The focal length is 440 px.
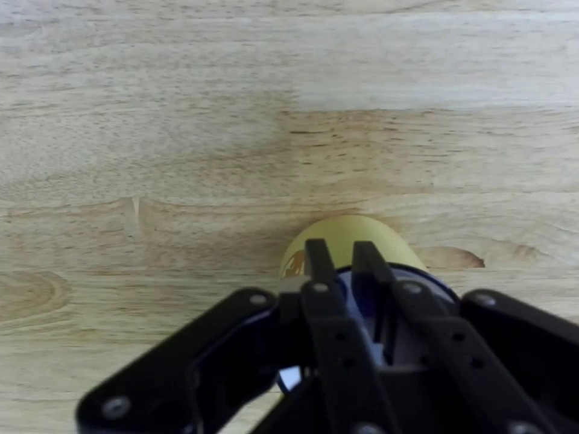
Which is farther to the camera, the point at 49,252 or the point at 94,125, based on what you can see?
the point at 49,252

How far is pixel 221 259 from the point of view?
29.0cm

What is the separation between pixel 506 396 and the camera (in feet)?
0.26

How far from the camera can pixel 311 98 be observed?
0.26 m

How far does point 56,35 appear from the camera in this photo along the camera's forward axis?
24.0 centimetres

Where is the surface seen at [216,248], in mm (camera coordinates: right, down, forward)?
(-48, 20, 287)

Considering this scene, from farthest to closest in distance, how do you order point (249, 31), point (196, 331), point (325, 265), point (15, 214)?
point (15, 214)
point (249, 31)
point (325, 265)
point (196, 331)

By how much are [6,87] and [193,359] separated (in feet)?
0.77

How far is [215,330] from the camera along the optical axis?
106 mm

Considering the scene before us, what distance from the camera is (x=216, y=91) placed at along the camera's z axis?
0.833ft

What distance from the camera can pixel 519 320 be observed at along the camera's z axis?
0.374ft

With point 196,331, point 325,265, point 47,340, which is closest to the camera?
point 196,331

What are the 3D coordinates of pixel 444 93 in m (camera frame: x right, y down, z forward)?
(0.088, -0.071, 0.259)

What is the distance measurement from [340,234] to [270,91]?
0.301 ft

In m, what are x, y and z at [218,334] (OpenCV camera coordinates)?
(-0.017, 0.028, 0.104)

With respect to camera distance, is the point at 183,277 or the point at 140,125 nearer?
the point at 140,125

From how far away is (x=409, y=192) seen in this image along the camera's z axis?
0.913 ft

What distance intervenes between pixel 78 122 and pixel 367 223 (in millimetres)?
182

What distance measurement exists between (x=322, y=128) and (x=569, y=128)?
0.470ft

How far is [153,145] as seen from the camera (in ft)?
0.86

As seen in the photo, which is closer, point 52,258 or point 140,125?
point 140,125

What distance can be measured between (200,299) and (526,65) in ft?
0.80

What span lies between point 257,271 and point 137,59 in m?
0.15
